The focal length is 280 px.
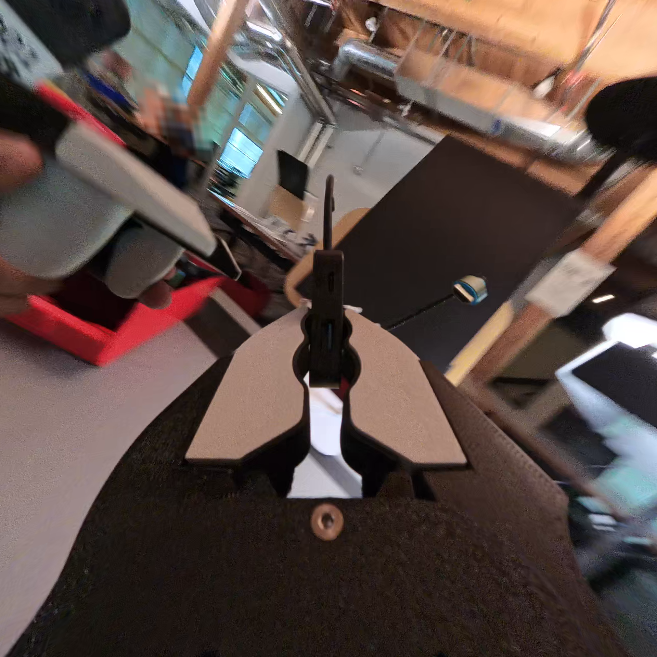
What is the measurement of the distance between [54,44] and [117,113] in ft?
12.29

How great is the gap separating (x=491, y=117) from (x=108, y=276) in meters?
3.51

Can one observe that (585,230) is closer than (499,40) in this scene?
No

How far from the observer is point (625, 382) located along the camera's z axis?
303 millimetres

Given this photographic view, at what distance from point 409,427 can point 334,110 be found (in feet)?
20.40

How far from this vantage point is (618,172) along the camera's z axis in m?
2.81

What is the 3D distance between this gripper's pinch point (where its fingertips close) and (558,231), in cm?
52.0

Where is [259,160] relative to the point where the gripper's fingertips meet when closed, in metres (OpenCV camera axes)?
(-1.196, -2.921, 4.667)

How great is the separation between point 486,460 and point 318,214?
5.31 metres

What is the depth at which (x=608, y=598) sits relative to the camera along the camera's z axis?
2135 millimetres

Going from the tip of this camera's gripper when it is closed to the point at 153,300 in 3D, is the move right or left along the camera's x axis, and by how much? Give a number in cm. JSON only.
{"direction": "left", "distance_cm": 10.2}

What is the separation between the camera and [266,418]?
7.3cm

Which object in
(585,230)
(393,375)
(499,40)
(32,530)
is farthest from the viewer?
(585,230)

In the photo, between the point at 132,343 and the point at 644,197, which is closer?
the point at 132,343

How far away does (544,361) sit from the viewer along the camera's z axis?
4771 millimetres

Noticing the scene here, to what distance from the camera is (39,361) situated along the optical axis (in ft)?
0.96

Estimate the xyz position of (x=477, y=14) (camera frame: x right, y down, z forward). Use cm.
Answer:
(127.0, -266.8, 234.5)

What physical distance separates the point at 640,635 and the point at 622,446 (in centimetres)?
311.7

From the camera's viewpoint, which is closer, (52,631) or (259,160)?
(52,631)

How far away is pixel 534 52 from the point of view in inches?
88.97

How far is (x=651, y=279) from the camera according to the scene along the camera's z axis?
14.629 feet

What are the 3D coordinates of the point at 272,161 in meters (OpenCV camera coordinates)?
(-1.000, -3.005, 4.956)

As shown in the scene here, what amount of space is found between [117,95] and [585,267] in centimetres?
468.5

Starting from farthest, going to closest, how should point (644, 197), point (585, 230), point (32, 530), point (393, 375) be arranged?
point (585, 230) > point (644, 197) > point (32, 530) > point (393, 375)

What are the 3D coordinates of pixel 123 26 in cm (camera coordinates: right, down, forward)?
(-11.3, -16.6, 15.2)

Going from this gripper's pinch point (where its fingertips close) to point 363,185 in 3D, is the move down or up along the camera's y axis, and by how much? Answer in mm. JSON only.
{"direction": "up", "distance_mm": 2465}

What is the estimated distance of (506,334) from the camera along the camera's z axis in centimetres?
230.8
